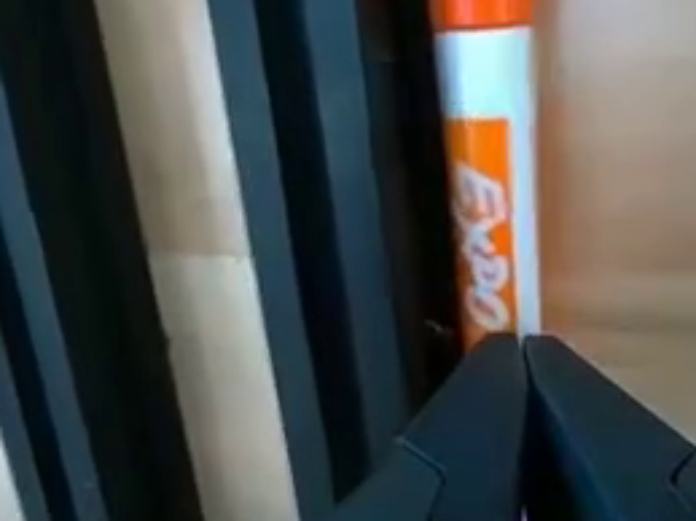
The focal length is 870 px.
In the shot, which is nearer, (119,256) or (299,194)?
(299,194)

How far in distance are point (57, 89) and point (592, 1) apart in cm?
7.8

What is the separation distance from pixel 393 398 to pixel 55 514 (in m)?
0.069

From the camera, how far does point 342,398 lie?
4.65 inches

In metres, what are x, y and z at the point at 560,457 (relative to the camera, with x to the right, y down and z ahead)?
(0.020, 0.019, 0.081)

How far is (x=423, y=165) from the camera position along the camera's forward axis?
110 millimetres

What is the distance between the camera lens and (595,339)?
0.111 meters

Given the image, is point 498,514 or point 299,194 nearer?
point 498,514

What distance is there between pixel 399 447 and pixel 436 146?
47 millimetres

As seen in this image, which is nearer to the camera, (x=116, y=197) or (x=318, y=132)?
(x=318, y=132)

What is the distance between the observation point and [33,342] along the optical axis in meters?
0.138

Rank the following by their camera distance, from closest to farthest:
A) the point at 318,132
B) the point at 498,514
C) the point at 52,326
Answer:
the point at 498,514 → the point at 318,132 → the point at 52,326

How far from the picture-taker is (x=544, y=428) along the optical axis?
0.278 ft

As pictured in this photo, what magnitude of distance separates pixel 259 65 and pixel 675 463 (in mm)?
66

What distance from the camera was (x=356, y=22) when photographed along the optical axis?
9.8cm

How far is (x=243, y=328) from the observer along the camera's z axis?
0.445 ft

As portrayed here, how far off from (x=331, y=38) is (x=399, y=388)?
4.3 centimetres

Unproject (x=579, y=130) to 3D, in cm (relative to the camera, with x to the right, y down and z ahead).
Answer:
(2.8, -1.6, 10.3)

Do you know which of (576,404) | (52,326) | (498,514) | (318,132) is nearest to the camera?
(498,514)

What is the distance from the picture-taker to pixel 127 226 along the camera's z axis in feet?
0.456

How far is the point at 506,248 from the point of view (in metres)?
0.104

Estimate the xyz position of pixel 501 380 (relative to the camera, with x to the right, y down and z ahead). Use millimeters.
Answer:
(16, 12, 89)
